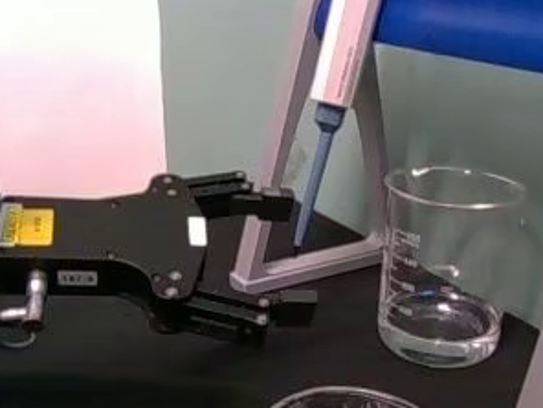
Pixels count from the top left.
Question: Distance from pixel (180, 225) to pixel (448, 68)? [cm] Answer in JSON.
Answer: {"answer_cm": 32.0}

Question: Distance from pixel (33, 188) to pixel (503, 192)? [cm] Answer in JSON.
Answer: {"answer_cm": 76.6}

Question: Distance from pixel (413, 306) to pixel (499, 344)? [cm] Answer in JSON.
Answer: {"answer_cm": 8.7}

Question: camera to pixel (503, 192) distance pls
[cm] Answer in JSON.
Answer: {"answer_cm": 49.4}

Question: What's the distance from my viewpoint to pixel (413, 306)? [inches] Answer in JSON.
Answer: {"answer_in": 18.6}

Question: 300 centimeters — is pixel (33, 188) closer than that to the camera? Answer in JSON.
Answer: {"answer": true}

